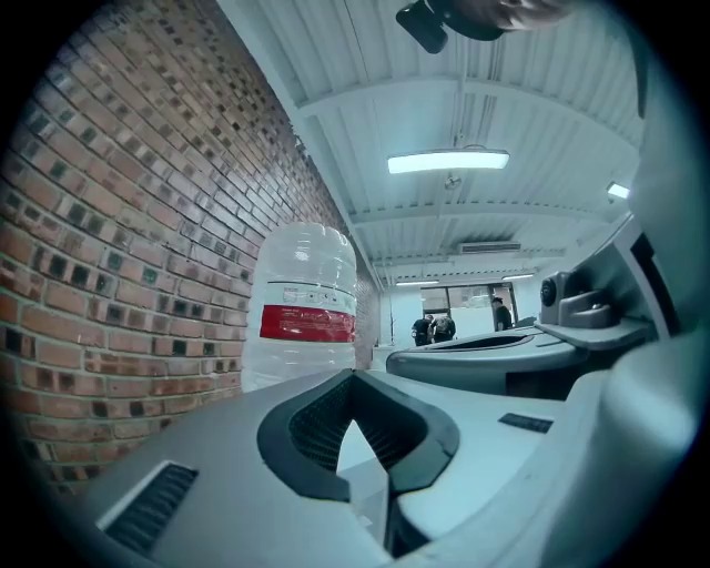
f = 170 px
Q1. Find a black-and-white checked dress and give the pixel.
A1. I can't tell, because I don't see any black-and-white checked dress.

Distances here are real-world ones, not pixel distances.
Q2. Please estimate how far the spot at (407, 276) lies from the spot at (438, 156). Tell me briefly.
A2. Around 360.2 cm, point to point.

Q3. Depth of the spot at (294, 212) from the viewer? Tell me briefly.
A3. 99.6 cm, roughly.

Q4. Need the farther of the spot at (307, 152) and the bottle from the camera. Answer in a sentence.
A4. I think the spot at (307, 152).

